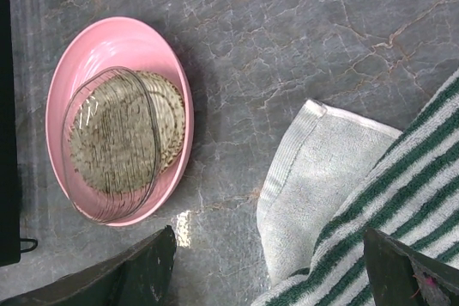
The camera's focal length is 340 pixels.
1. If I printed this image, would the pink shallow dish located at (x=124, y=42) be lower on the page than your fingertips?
no
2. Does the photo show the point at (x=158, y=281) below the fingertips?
yes
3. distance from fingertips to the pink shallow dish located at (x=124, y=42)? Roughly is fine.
29 centimetres
